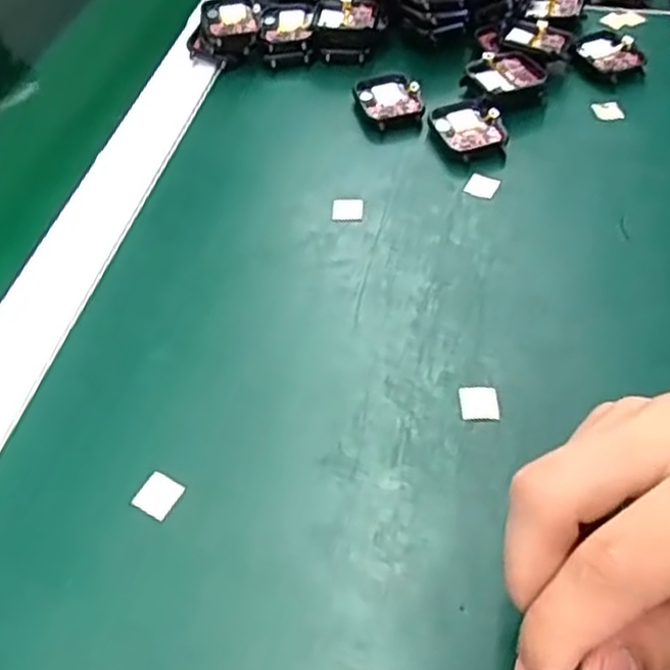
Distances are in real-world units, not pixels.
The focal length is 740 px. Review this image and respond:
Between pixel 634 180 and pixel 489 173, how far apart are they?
79 millimetres

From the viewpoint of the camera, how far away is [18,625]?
0.276m

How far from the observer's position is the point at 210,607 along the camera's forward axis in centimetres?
27.9

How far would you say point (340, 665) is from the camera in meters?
0.266

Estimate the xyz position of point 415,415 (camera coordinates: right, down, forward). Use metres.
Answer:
(0.034, 0.034, 0.320)

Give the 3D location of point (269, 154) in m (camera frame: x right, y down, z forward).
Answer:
(-0.038, -0.105, 0.418)

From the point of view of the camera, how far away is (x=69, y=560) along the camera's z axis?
289 millimetres

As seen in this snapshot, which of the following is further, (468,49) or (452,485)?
(468,49)

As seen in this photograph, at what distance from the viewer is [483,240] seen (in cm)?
37.9

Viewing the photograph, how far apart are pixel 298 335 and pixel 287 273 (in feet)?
0.125

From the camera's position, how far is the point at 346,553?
0.289 meters

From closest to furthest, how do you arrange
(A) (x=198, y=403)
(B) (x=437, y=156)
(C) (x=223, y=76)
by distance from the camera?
(A) (x=198, y=403)
(B) (x=437, y=156)
(C) (x=223, y=76)

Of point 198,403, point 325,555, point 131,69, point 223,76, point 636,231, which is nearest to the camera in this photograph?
point 325,555

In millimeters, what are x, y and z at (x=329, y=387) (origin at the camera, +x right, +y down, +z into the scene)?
(-2, 22, 328)

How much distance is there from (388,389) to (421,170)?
150 mm

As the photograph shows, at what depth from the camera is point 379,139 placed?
42.9 centimetres

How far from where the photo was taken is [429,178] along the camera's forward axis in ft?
1.347

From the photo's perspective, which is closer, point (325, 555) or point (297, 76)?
point (325, 555)

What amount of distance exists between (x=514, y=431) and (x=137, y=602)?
16.3cm

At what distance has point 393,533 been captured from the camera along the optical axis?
292mm

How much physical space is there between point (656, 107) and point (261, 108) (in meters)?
0.244

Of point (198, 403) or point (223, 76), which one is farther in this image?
point (223, 76)

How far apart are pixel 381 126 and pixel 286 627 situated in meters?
0.280
